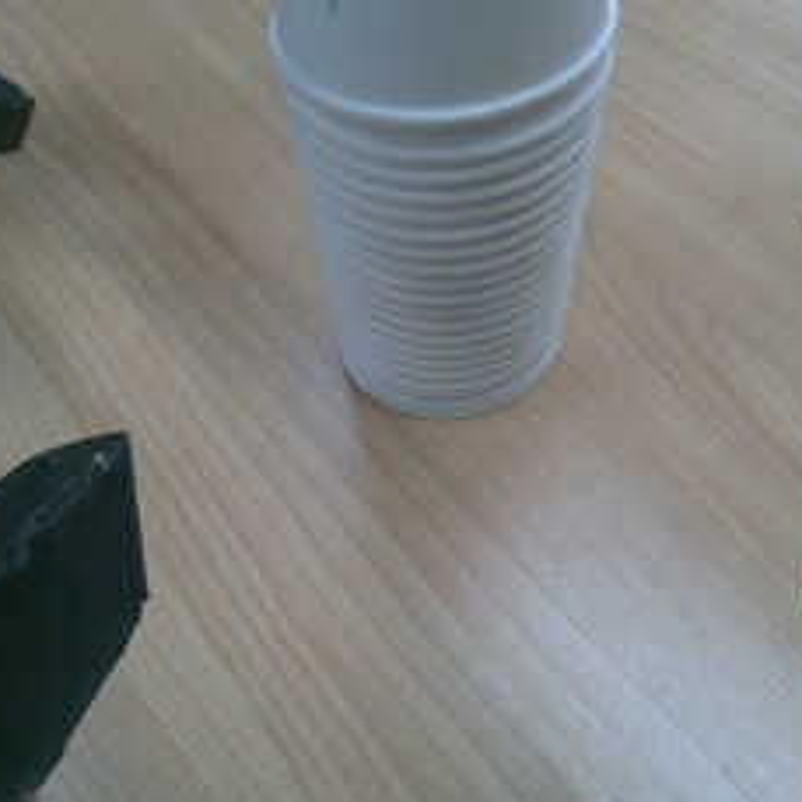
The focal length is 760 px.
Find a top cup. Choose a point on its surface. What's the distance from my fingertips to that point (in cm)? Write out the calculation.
Where the fingertips would meet: at (472, 464), depth ≈ 11.2 cm
Top cup: at (393, 61), depth ≈ 13.3 cm
Ahead = object depth - fingertip depth = 13.3 - 11.2 = 2.1 cm
Right of the fingertips ≈ -1.2 cm
Down from the fingertips ≈ -6.9 cm
Total distance = sqrt(ahead^2 + right^2 + down^2) = sqrt(2.1^2 + (-1.2)^2 + (-6.9)^2) = 7.3 cm
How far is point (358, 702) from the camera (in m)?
0.19
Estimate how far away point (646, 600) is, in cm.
19.7
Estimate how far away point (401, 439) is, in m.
0.23
